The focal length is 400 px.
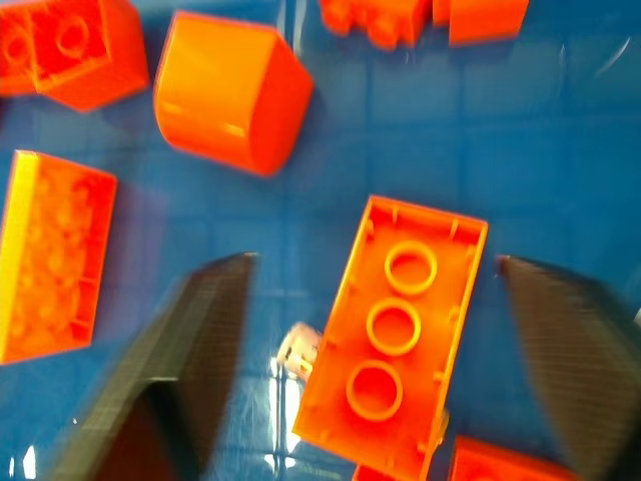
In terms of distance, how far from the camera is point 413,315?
0.098 m

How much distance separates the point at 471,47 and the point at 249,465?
0.147m

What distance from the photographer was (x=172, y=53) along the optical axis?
0.356 ft

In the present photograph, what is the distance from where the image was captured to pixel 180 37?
0.355ft

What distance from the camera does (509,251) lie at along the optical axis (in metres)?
0.110

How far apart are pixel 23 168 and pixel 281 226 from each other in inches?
3.27

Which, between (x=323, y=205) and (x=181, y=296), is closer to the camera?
(x=181, y=296)

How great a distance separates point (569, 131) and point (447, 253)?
1.95 inches

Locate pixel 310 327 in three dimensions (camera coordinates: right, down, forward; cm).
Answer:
(-0.2, 2.7, 12.1)

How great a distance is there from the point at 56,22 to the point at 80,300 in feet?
0.315

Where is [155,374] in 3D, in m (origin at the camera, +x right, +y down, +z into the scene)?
(-0.024, 0.020, 0.060)

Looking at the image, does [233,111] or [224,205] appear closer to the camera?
[233,111]

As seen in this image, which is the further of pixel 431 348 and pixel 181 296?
pixel 431 348

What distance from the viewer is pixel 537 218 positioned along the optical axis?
0.110 m

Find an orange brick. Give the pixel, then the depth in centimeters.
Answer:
(396, 332), 10.0 centimeters

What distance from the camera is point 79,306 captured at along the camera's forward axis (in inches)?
5.47

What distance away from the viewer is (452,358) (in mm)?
96

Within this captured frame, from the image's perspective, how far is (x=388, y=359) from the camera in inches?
3.91
